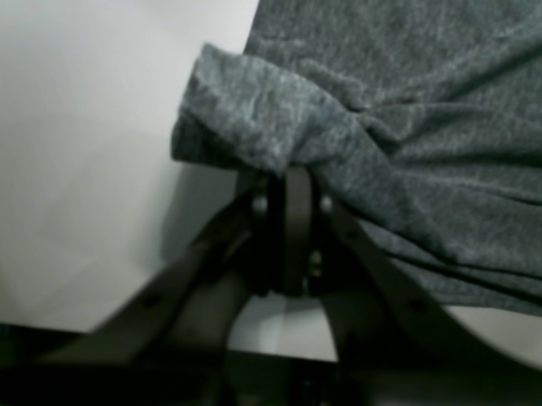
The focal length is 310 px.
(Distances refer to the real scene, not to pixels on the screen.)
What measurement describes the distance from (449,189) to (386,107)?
0.07 meters

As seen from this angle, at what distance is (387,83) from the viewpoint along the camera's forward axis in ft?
0.58

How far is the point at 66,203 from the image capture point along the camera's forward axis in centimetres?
15.8

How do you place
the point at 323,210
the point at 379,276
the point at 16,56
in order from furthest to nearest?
the point at 16,56, the point at 323,210, the point at 379,276

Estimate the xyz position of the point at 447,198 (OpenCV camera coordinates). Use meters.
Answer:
(0.113, -0.003, 0.191)

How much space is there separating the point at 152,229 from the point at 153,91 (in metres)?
0.07

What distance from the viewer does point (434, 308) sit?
0.06 m

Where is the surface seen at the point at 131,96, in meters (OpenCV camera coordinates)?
(-0.071, -0.054, 0.160)

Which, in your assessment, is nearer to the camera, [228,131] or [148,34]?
[228,131]

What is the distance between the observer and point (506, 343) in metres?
0.20

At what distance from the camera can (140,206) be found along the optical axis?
0.536 feet

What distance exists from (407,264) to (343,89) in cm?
11.2

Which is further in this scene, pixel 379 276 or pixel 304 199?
pixel 304 199

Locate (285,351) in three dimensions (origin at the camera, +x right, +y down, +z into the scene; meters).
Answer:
(0.009, 0.087, 0.179)

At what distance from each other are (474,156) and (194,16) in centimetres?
18.3

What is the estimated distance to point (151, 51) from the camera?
0.16m

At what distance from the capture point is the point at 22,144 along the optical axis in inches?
6.08

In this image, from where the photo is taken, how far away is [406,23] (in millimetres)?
174

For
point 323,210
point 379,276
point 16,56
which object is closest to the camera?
point 379,276

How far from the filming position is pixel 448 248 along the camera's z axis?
0.18 m

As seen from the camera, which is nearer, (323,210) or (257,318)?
(323,210)

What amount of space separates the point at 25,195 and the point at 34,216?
1.1 cm

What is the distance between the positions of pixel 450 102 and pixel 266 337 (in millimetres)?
178
